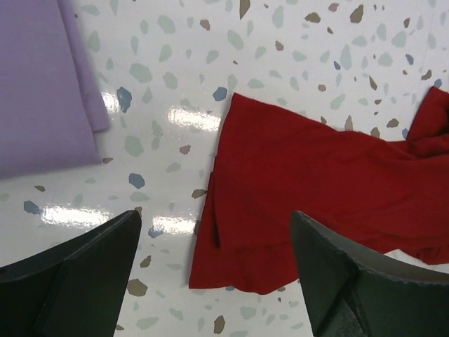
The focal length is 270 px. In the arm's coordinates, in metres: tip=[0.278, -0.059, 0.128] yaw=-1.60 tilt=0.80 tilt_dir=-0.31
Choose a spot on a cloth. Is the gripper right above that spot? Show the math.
Cloth: pixel (53, 109)
Going straight down, the gripper lands at: (184, 186)
Error right in the picture ~ -0.102 m
Error up in the picture ~ 0.066 m
Picture right, in the arm's axes = (cos(yaw), sin(yaw)) = (cos(-1.60), sin(-1.60)) = (-0.029, -1.000)
Picture up, in the arm's axes = (-sin(yaw), cos(yaw)) = (1.000, -0.029)
Move = error right * picture right + error up * picture up = -0.102 * (-0.029, -1.000) + 0.066 * (1.000, -0.029) = (0.069, 0.100) m
Goal = tip + move = (0.278, -0.059) + (0.069, 0.100) = (0.347, 0.041) m
Distance to move = sqrt(0.069**2 + 0.100**2) = 0.121 m
Lined up (within 0.02 m)? 0.121 >= 0.02, so no
